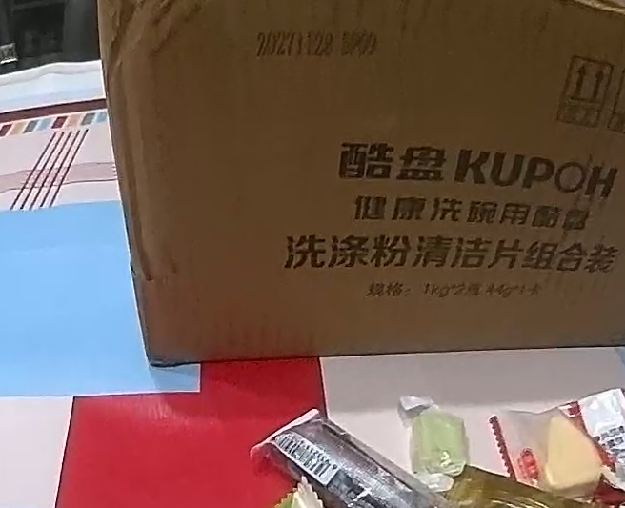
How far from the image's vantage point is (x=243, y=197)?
181mm

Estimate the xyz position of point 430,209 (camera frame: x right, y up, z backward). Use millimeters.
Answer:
(39, 16, -193)

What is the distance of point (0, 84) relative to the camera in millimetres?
549

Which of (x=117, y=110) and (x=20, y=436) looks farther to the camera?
(x=20, y=436)

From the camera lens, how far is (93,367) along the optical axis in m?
0.219

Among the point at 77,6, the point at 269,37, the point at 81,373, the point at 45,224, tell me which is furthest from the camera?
the point at 77,6

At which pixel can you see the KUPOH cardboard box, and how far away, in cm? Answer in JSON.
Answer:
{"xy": [410, 168], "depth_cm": 18.3}

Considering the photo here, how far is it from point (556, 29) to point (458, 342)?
131 mm

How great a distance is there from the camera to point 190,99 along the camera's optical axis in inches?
6.26

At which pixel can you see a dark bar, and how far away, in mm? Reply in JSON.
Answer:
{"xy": [361, 480], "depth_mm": 171}

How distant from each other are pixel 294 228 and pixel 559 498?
0.414 feet

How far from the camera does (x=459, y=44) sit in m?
0.160

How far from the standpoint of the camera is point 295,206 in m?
0.186

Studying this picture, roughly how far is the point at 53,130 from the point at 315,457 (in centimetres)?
36.4

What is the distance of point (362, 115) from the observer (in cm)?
17.0

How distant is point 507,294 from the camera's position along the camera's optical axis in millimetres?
222

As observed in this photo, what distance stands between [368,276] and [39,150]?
0.303m

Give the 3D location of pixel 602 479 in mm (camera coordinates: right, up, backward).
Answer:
(107, -73, -182)

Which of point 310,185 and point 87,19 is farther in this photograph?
point 87,19
